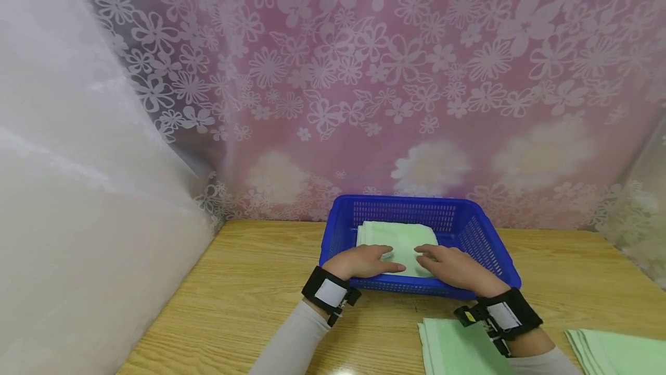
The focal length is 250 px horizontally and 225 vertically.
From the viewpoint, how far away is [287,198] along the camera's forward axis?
695 millimetres

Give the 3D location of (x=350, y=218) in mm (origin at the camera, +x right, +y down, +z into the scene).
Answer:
(59, 93, 681)

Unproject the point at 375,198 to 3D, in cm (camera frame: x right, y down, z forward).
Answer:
(12.0, 3.1, 63.9)

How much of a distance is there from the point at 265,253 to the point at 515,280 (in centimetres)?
52.5

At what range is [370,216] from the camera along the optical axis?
66.3cm

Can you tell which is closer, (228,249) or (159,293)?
(159,293)

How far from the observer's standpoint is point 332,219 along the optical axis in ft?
1.916

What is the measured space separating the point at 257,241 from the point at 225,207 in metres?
0.150

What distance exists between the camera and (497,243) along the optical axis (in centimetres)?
49.4

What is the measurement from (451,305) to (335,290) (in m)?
0.272

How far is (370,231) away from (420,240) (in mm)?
117

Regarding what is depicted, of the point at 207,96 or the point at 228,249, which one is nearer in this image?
the point at 207,96

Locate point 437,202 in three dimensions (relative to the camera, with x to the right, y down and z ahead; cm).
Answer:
(26.9, 4.1, 62.0)

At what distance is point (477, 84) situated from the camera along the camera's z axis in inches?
17.87

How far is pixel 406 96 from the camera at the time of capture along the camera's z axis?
1.583ft

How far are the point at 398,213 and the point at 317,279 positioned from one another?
1.095ft

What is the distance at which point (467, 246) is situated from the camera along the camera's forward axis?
58.4cm

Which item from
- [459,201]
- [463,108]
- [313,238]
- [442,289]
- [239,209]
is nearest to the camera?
[442,289]

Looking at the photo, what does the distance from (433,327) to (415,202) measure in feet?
0.976

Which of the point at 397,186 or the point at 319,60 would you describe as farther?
the point at 397,186

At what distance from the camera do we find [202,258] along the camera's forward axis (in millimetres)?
643

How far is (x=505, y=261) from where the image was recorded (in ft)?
1.493

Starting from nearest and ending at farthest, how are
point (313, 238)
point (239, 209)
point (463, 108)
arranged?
point (463, 108), point (313, 238), point (239, 209)
